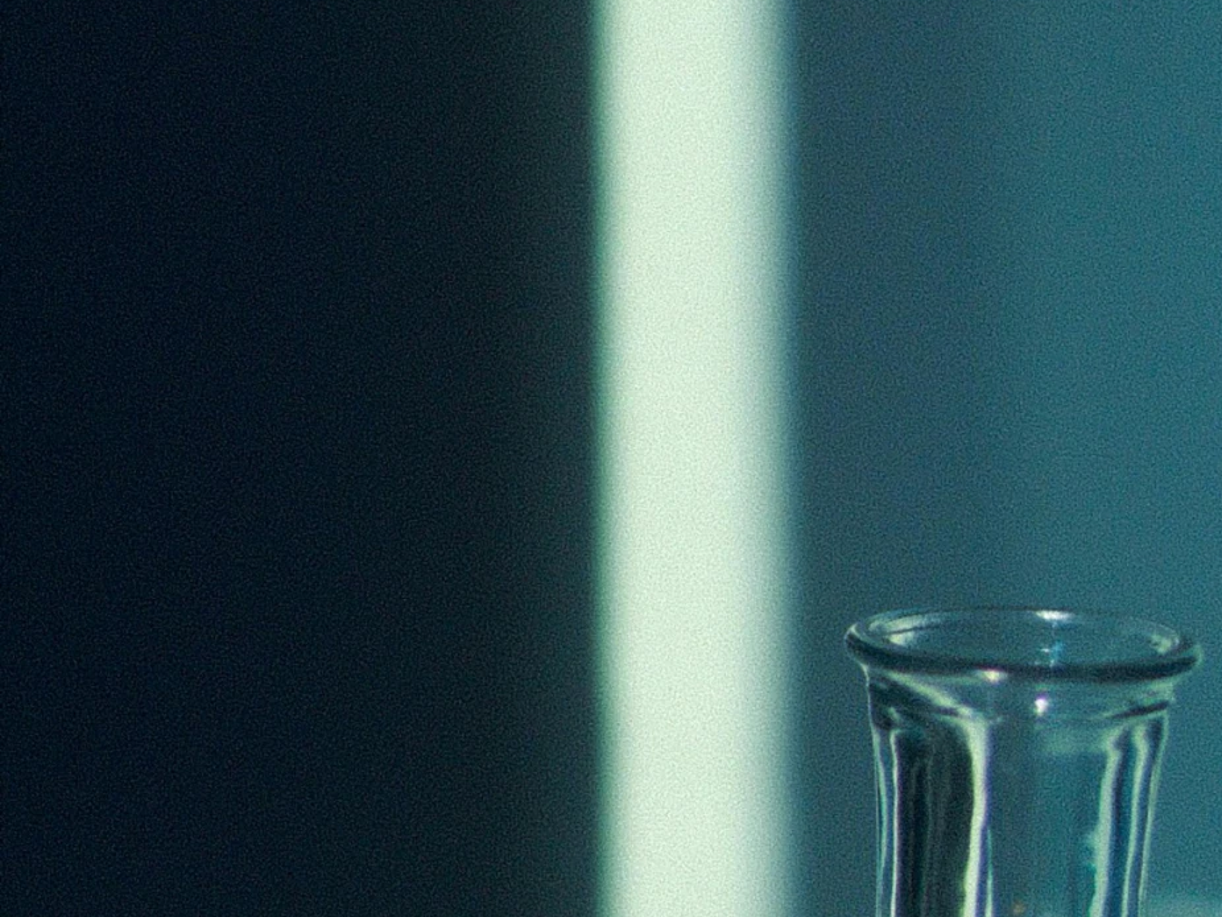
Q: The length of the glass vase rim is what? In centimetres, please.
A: 4.2 cm
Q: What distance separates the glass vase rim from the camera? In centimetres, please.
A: 61.3 cm
